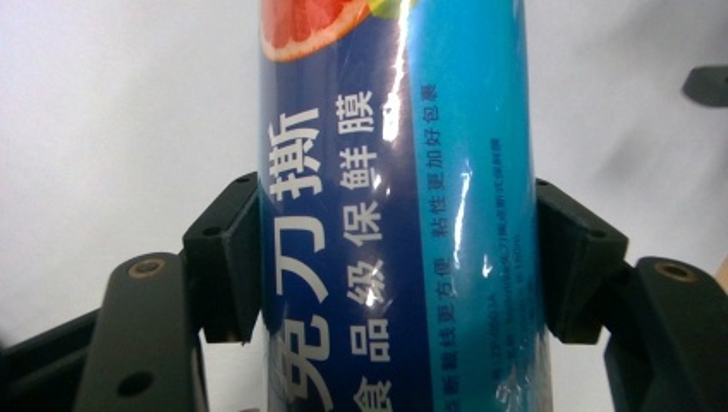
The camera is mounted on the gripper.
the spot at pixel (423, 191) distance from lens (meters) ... 0.06
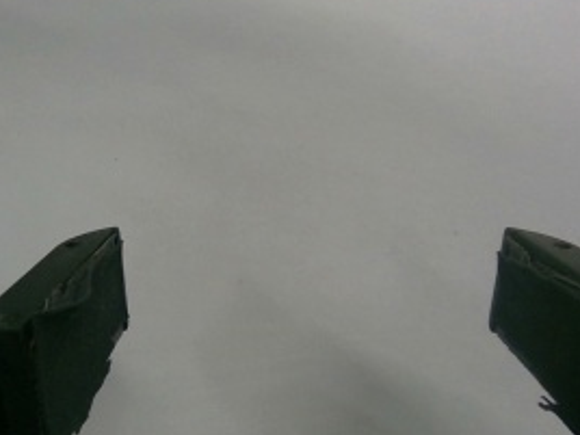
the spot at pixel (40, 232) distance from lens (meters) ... 0.14
